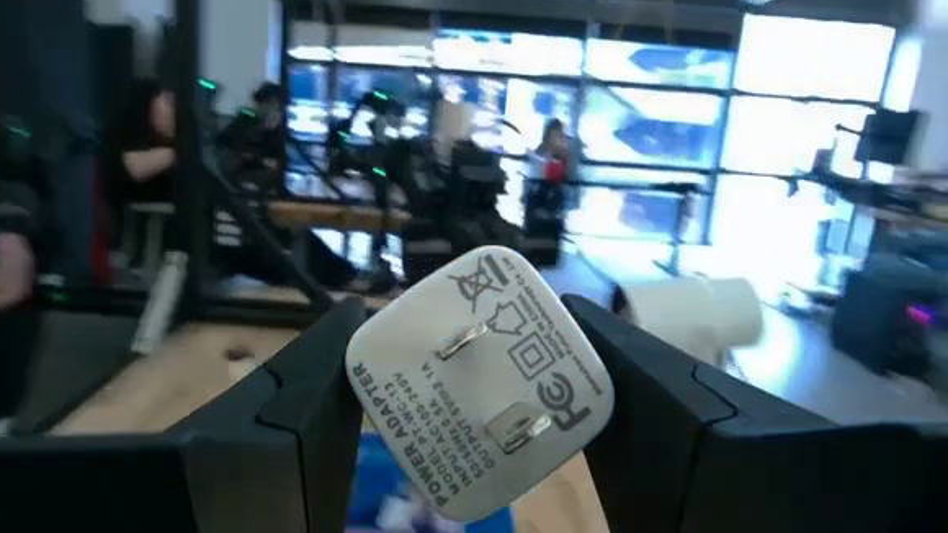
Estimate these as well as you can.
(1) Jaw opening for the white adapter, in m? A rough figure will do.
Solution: Approximately 0.03 meters.
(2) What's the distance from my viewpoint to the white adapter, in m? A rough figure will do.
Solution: I'd estimate 0.08 meters.
